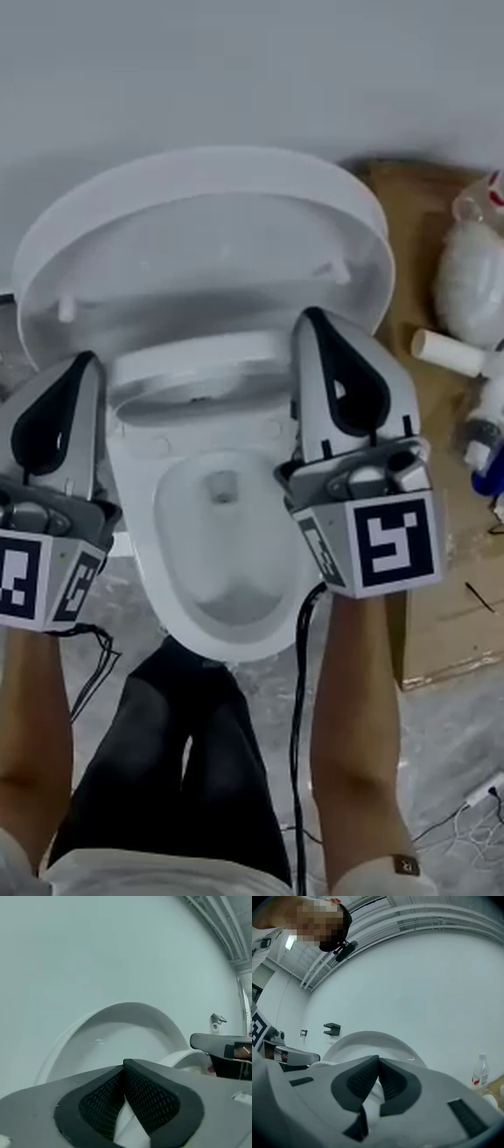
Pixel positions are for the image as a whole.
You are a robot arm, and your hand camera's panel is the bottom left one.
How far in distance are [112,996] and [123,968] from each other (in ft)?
0.439

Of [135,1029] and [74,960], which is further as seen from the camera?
[74,960]

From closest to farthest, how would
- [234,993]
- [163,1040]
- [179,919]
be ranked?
[163,1040] < [179,919] < [234,993]

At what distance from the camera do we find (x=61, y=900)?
0.959ft

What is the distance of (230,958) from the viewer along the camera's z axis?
2173 mm

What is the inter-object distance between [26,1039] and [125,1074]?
30.4 centimetres

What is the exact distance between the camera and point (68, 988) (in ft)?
1.116

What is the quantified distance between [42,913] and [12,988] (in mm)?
278

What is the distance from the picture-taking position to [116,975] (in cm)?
44.6

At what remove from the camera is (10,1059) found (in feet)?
0.775

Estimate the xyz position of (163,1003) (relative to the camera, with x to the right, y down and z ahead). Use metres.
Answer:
(0.192, -0.088, 0.613)

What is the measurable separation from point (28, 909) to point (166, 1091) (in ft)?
1.816

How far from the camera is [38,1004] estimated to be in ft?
0.947

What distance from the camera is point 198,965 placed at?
3.085 ft

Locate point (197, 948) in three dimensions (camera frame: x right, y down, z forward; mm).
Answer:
(715, -683, 986)

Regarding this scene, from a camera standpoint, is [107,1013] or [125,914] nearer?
[107,1013]

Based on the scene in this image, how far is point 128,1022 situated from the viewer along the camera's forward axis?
23.1cm

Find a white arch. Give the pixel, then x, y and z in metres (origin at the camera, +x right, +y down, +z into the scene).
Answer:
(128, 1017), at (0.005, -0.009, 0.225)
